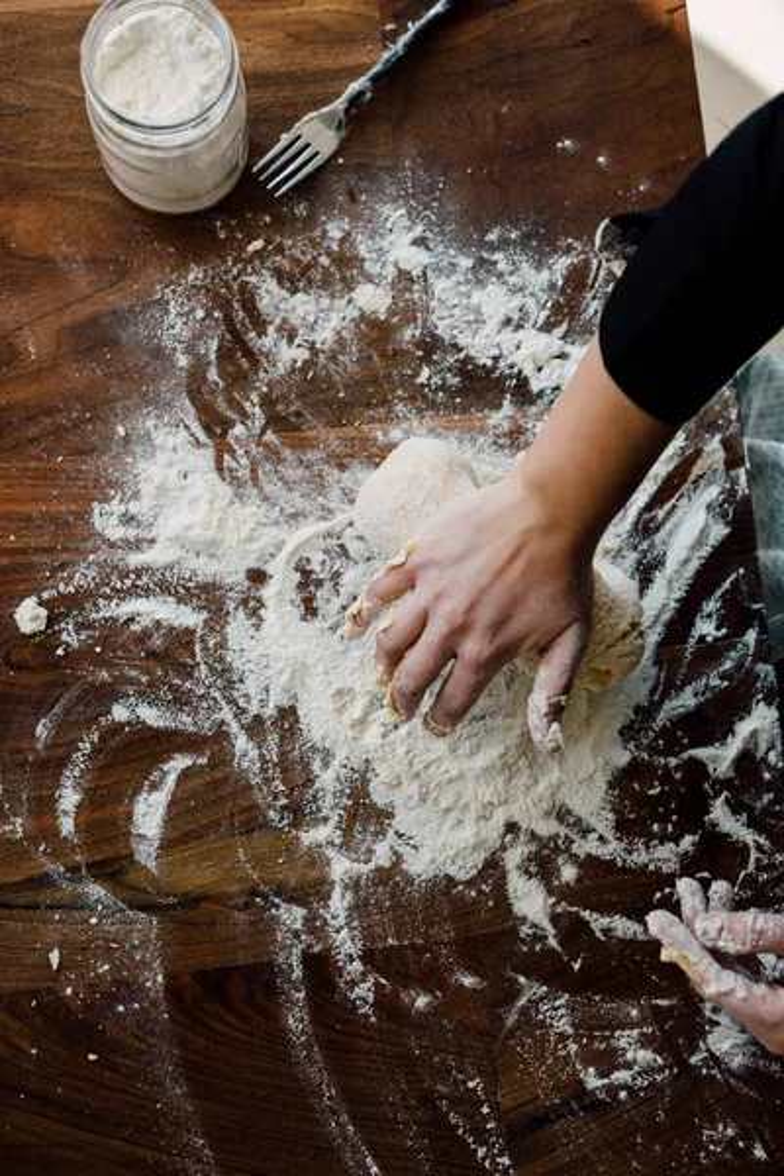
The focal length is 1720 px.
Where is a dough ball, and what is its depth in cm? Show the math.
Position in the image: (445, 483)
Edges: (377, 469), (641, 655)
Size in the image = √((641 − 377)² + (655 − 469)²) = 323 px
Physical size ≈ 19.0 cm
Distance from the camera = focal length × physical size ÷ size in the image = 1720 × 19.0 ÷ 323 = 101.2 cm
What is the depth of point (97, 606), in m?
1.049
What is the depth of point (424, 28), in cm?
108.9
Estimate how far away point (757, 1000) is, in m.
0.963
